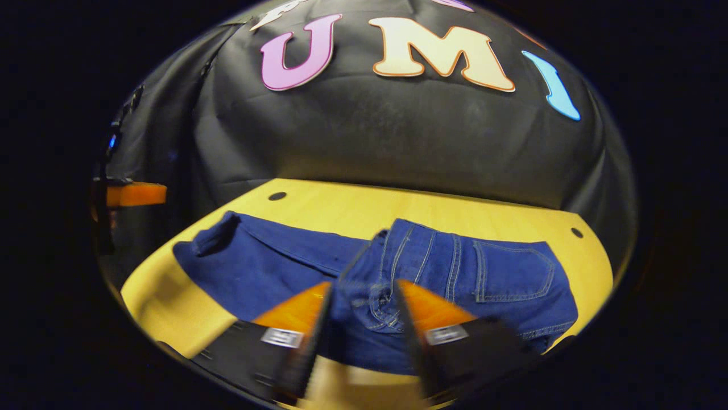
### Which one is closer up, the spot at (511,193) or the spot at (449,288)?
The spot at (449,288).

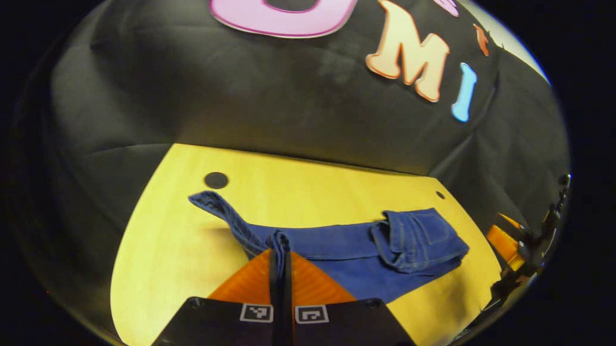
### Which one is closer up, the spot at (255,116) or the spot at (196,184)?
The spot at (196,184).

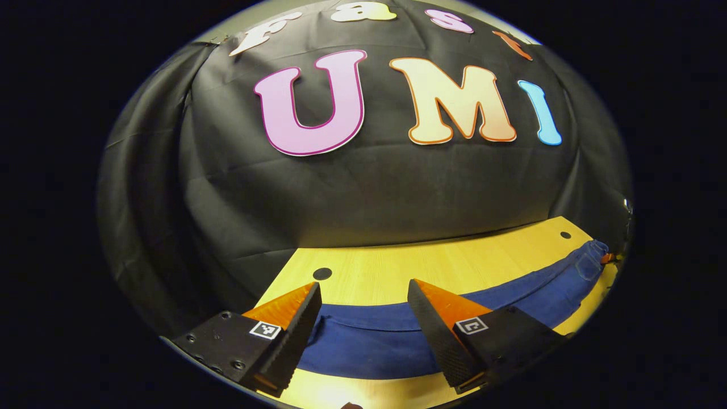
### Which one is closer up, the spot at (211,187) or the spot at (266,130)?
The spot at (266,130).

